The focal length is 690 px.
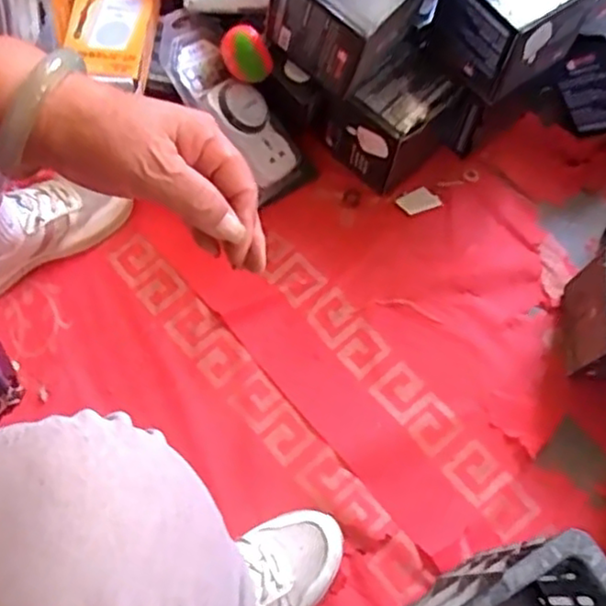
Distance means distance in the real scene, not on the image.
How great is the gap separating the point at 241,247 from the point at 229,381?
1.299 ft

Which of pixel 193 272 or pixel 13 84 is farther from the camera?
pixel 193 272

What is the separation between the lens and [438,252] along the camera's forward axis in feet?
2.71

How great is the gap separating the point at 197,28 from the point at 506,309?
483 mm

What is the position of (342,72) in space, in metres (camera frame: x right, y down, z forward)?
(0.040, -0.241, 0.733)

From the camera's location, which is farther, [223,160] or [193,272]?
[193,272]

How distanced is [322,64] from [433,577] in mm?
542

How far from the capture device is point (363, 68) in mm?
749

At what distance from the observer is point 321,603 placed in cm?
67.6

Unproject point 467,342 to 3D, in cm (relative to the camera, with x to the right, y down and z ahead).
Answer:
(18.6, 4.6, 78.5)

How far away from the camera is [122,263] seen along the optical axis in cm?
81.5

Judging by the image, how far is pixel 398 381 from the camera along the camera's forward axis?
2.499 ft

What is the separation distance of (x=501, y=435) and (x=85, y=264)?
51.5 cm

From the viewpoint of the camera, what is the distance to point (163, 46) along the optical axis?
794 mm

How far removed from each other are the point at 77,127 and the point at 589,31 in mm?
669

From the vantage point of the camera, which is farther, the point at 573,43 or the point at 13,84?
the point at 573,43

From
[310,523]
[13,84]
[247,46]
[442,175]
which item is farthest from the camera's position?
[442,175]

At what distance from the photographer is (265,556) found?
0.64 m

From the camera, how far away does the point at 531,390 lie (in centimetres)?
75.8

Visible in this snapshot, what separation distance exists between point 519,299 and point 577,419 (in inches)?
5.84

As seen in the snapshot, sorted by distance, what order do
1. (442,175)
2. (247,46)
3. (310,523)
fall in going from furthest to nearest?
(442,175), (247,46), (310,523)

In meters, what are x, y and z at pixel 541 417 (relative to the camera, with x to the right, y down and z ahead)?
(0.255, 0.123, 0.743)

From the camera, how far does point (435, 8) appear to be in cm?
79.9
